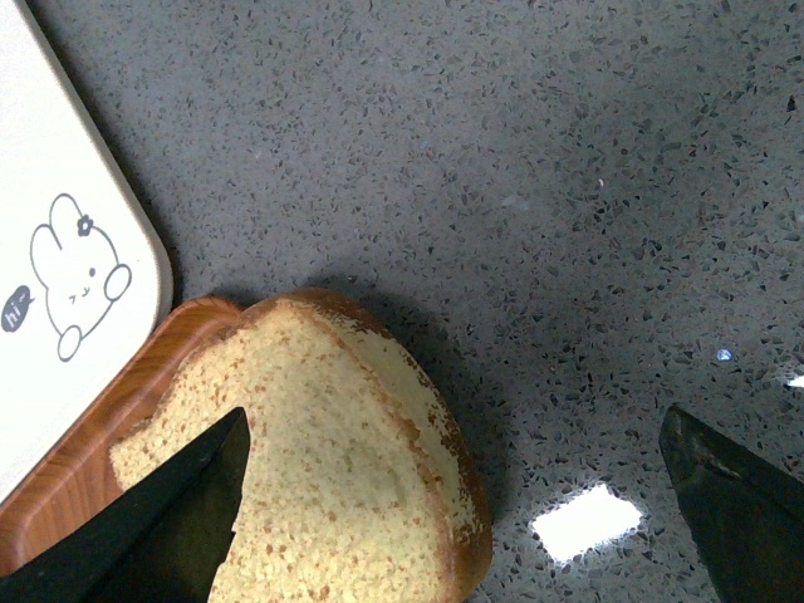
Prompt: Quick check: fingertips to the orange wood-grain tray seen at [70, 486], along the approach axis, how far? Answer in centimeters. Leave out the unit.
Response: 9.1

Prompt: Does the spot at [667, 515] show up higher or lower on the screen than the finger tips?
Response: lower

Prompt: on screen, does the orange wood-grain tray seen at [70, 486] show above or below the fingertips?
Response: below

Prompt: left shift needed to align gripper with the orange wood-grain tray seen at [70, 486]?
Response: yes

